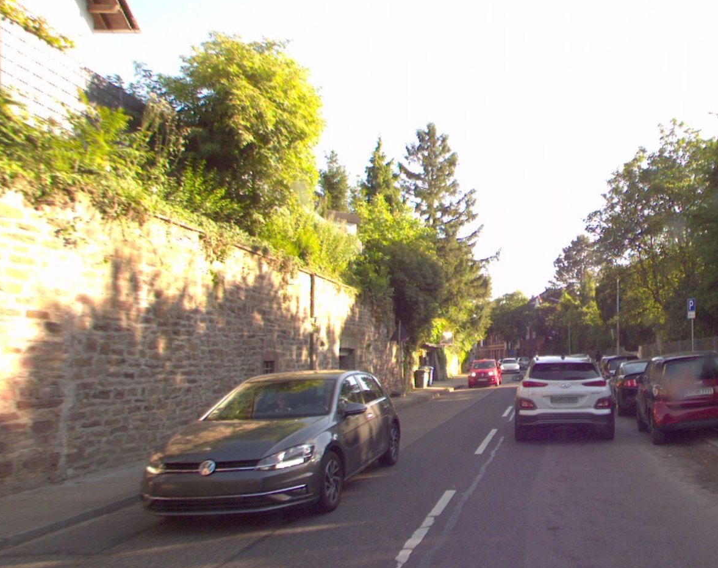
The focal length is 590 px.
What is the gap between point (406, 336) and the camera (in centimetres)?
2416

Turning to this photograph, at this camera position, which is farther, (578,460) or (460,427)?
(460,427)

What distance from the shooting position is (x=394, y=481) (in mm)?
7403

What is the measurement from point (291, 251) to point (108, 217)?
24.0 feet

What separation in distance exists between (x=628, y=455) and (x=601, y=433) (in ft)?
6.18

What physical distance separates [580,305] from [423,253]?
1715 inches

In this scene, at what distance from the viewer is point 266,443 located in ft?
19.5

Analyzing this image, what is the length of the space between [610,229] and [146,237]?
22.6m

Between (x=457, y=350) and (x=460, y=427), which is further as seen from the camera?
(x=457, y=350)

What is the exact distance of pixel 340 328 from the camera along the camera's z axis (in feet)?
61.6

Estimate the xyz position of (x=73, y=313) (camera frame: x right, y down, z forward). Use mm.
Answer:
(-3489, 436, 9108)

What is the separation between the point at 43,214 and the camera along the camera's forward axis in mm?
8923

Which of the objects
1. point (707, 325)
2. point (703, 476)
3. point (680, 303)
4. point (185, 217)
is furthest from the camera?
point (680, 303)

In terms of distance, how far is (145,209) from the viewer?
1020 cm

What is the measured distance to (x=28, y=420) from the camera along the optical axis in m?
8.51

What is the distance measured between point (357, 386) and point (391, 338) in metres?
16.4

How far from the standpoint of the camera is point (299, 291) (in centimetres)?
1609

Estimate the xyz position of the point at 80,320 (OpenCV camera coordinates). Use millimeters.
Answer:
(-3453, 542, 9201)

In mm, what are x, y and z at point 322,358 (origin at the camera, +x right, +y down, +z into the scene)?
(-860, 2039, 17184)

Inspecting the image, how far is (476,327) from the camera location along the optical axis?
50.0 metres

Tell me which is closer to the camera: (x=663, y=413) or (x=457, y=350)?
(x=663, y=413)

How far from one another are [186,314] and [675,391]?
27.7ft

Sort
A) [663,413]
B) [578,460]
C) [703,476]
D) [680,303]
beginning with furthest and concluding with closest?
[680,303], [663,413], [578,460], [703,476]
